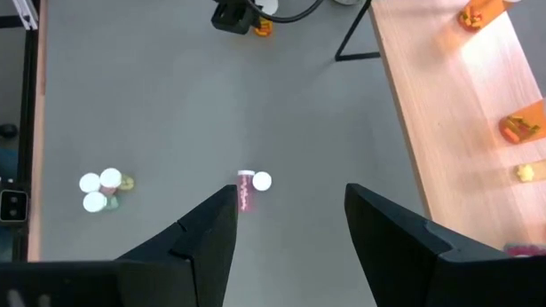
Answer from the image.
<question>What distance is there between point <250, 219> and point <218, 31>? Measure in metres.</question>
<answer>0.343 m</answer>
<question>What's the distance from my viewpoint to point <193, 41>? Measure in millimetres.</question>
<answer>518 mm</answer>
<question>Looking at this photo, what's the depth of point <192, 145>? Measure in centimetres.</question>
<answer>46.9 cm</answer>
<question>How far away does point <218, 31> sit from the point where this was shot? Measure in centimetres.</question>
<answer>52.8 cm</answer>
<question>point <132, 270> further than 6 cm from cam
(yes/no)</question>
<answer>no</answer>
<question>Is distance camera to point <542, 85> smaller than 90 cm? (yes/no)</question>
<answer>yes</answer>
